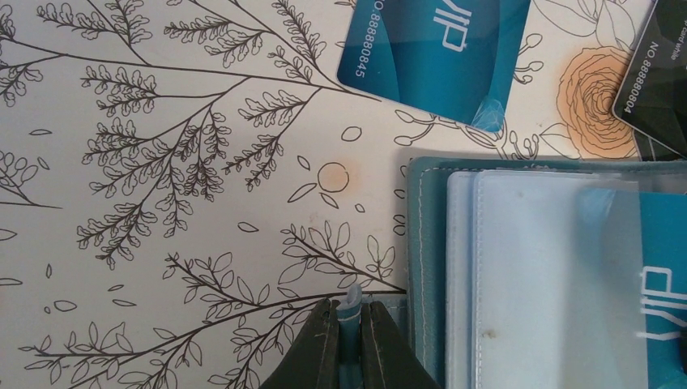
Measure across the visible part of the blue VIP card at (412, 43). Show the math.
True span ~ 5.4 cm
Edges: (350, 29), (514, 67)
Span in pixels = sqrt((514 - 350)**2 + (67 - 29)**2) = 168 px
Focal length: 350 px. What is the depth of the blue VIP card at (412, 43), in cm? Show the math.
Distance from the camera = focal length * true span / span in pixels = 350 * 5.4 / 168 = 11.3 cm
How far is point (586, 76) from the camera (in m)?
0.115
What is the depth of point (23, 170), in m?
0.089
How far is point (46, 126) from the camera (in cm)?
9.0
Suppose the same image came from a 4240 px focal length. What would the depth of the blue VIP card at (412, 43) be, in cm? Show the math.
Distance from the camera = focal length * true span / span in pixels = 4240 * 5.4 / 168 = 136.3 cm
